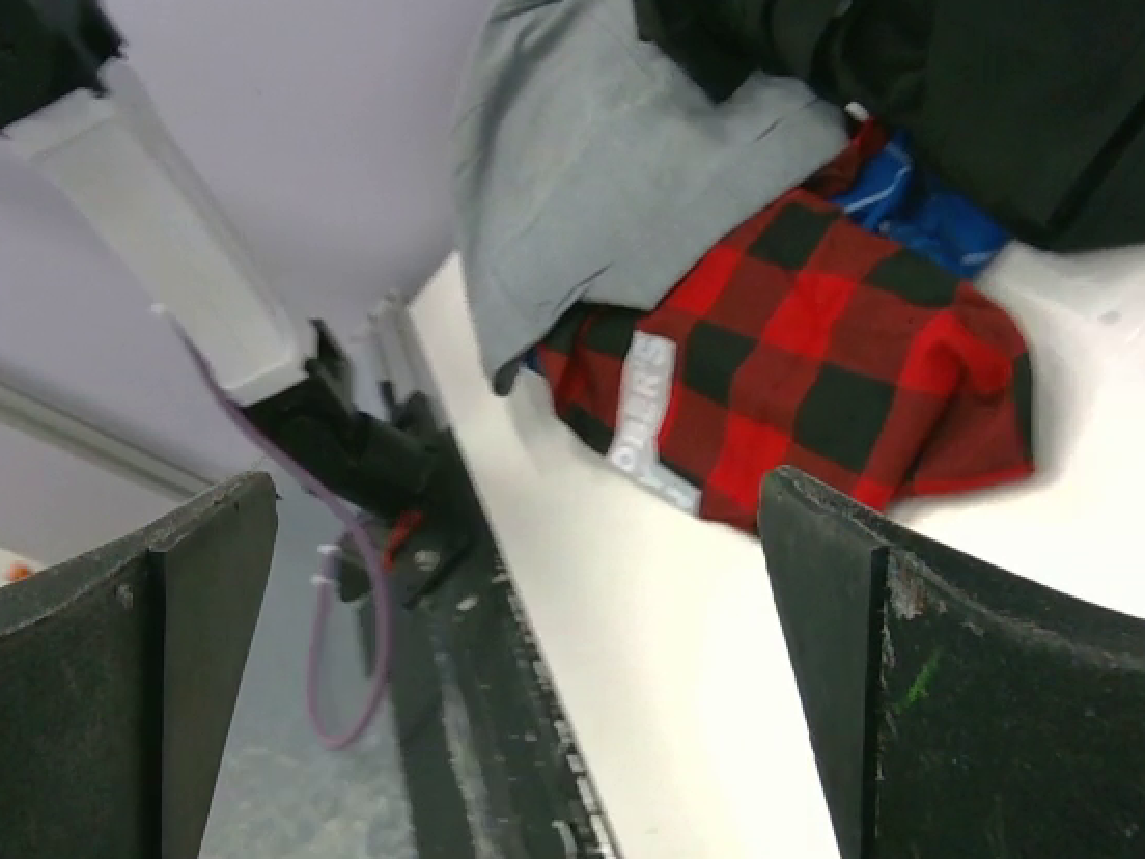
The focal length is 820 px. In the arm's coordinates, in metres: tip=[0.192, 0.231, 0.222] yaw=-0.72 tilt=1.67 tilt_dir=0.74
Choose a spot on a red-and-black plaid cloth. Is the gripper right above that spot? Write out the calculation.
Red-and-black plaid cloth: pixel (814, 345)
Spot straight below the gripper: (1015, 791)
Offset right in the image ≈ 0.009 m (as if seen from straight overhead; perspective puts the point's pixel left of the landing spot)
Offset up in the image ≈ 0.172 m
Image right, in the arm's axes = (cos(yaw), sin(yaw)) = (cos(-0.72), sin(-0.72)) = (0.752, -0.659)
Image up, in the arm's axes = (-sin(yaw), cos(yaw)) = (0.659, 0.752)
Move = offset right × image right + offset up × image up = 0.009 × (0.752, -0.659) + 0.172 × (0.659, 0.752) = (0.120, 0.123) m
Target = tip + move = (0.192, 0.231) + (0.120, 0.123) = (0.312, 0.354) m
Length of the move = √(0.120² + 0.123²) = 0.172 m
Lined up (within 0.02 m)? 0.172 ≥ 0.02, so no
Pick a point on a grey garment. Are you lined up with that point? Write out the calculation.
Grey garment: pixel (602, 173)
Spot straight below the gripper: (1015, 791)
Offset right in the image ≈ -0.051 m
Offset up in the image ≈ 0.348 m
Image right, in the arm's axes = (cos(yaw), sin(yaw)) = (cos(-0.72), sin(-0.72)) = (0.752, -0.659)
Image up, in the arm's axes = (-sin(yaw), cos(yaw)) = (0.659, 0.752)
Move = offset right × image right + offset up × image up = -0.051 × (0.752, -0.659) + 0.348 × (0.659, 0.752) = (0.191, 0.295) m
Target = tip + move = (0.192, 0.231) + (0.191, 0.295) = (0.383, 0.526) m
Length of the move = √(0.191² + 0.295²) = 0.351 m
Lined up (within 0.02 m)? 0.351 ≥ 0.02, so no
